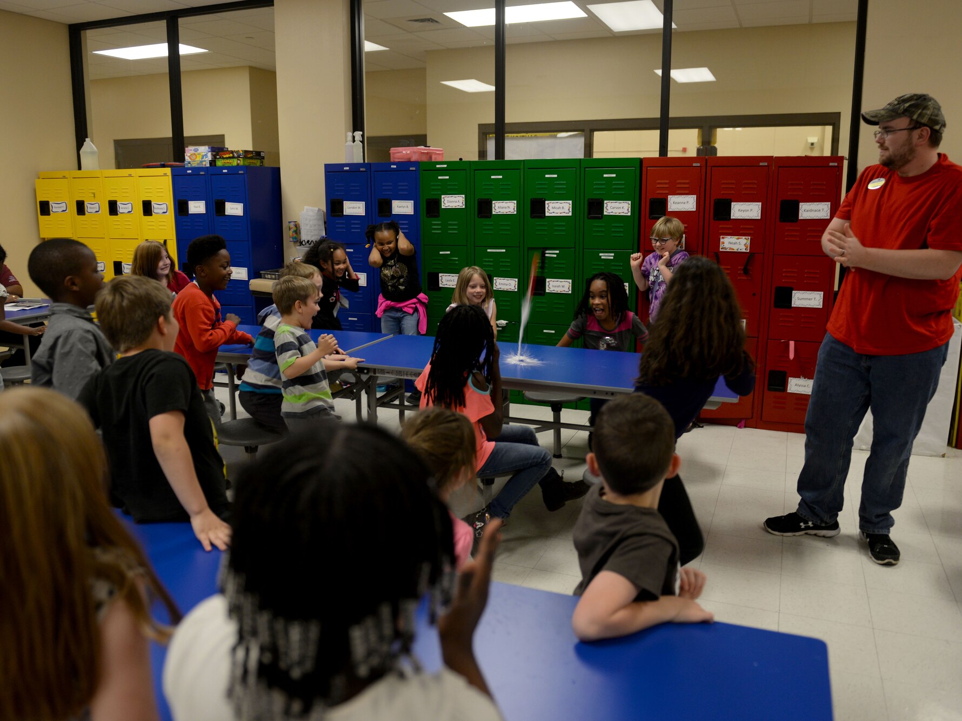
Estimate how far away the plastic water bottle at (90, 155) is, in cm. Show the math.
Endpoints: (88, 137), (90, 170)
True size ≈ 32.3 cm
Size in pixels = √((90 − 88)² + (170 − 137)²) = 33 px
Focal length ≈ 750 px
Distance = focal length × true size / size in pixels = 750 × 32.3 / 33 = 734.1 cm
